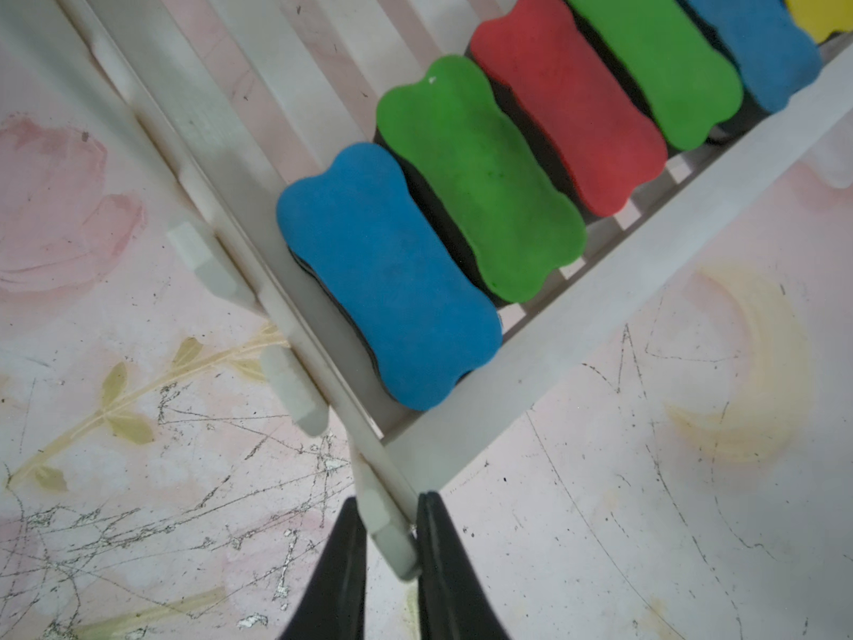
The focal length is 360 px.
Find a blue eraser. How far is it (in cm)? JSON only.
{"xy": [357, 232], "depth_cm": 9.6}
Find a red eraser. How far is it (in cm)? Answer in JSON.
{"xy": [531, 49], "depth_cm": 10.7}
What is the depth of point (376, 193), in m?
0.10
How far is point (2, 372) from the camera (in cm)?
21.4
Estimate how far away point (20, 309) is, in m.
0.22
